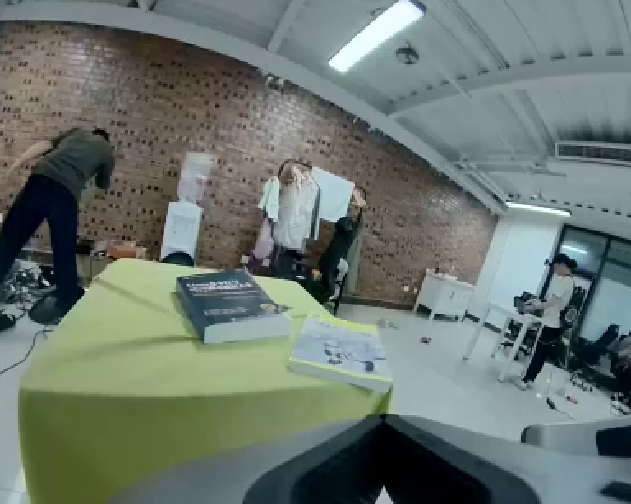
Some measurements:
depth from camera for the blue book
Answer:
Approximately 1.6 ft
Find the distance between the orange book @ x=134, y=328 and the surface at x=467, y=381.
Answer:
Not in the image
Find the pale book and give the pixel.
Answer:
x=339, y=352
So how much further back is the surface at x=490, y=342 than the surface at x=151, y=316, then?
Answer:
Approximately 9.0 ft
